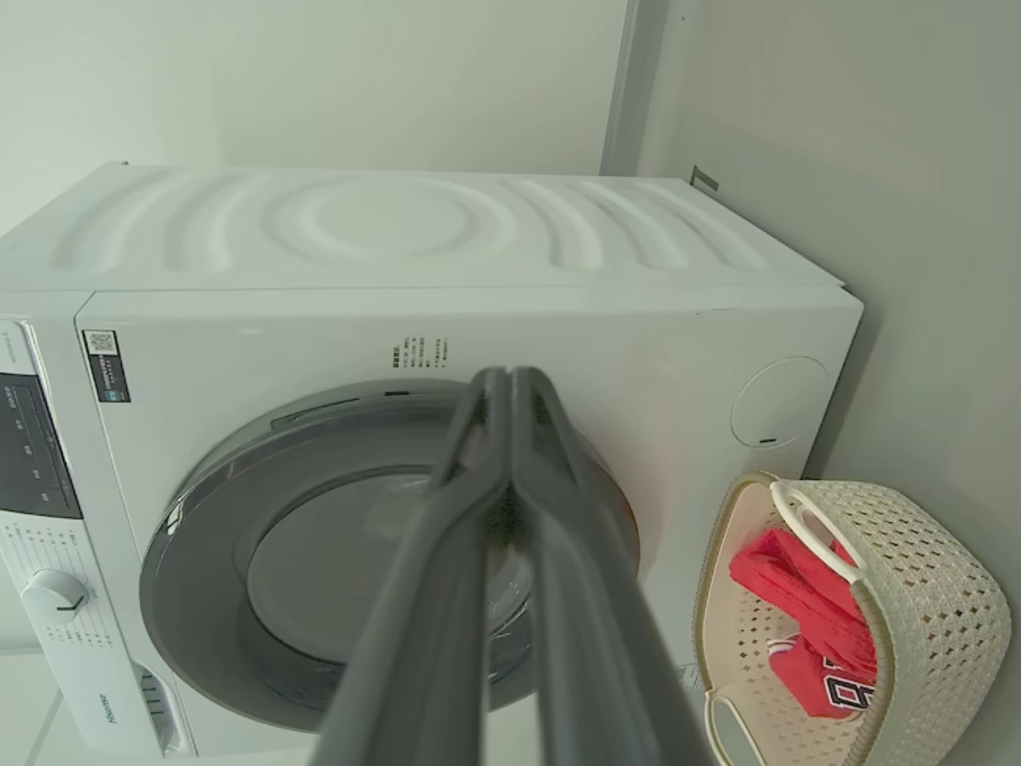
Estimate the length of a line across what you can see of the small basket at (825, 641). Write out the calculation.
True size: about 26.5 cm
Edges: (696, 630), (1000, 658)
Size in pixels = sqrt((1000 - 696)^2 + (658 - 630)^2) = 305 px
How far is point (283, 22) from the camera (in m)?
0.939
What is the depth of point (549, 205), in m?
0.754
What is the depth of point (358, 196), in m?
0.743
